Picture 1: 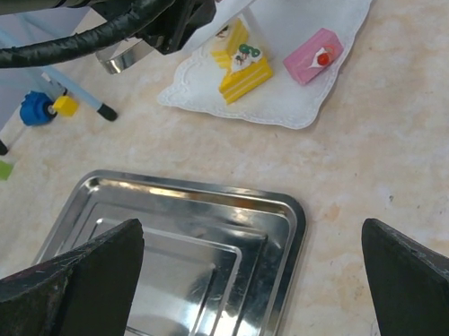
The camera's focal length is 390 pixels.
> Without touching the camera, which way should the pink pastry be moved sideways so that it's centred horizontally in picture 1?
Left
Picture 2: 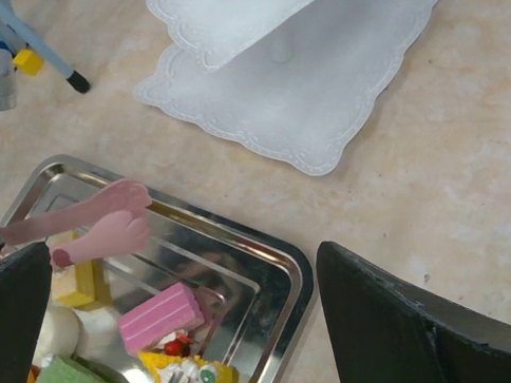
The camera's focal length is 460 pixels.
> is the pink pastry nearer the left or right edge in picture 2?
Left
